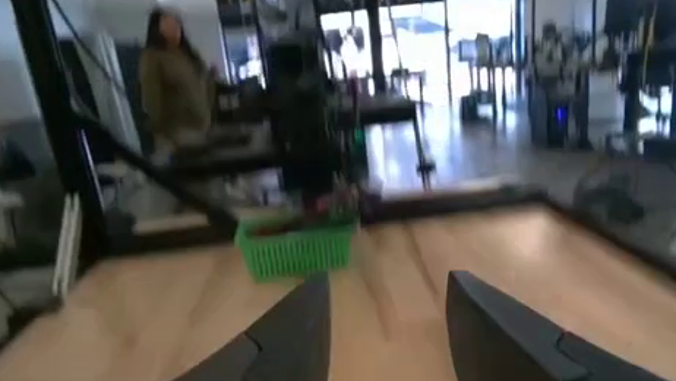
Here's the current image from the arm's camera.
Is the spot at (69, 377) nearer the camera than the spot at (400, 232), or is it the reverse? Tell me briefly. the spot at (69, 377)
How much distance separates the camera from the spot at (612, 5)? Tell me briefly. Roughly 4.35m.
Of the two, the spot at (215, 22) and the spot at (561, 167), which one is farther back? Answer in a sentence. The spot at (215, 22) is the farther one.
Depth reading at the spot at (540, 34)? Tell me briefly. About 4.77m from the camera.
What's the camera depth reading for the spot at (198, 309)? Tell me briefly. Close to 0.55m.
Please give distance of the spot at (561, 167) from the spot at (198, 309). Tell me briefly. Roughly 4.21m.
